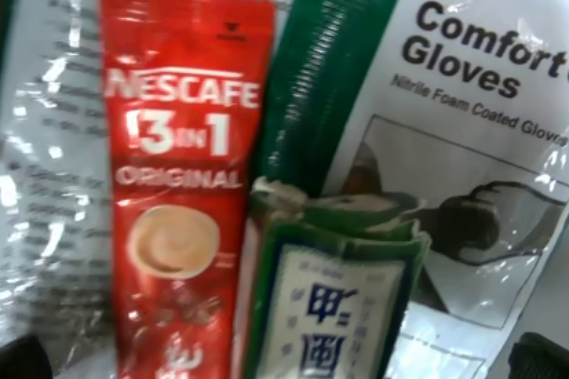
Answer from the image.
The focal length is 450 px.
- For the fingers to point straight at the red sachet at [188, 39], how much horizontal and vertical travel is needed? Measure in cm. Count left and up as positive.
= [+2, +6]
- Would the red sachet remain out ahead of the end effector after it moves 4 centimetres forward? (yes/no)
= No.
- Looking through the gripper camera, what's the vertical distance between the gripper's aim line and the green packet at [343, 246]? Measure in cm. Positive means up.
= +3
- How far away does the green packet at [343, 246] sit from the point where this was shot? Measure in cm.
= 8
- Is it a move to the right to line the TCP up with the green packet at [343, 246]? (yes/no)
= Yes.
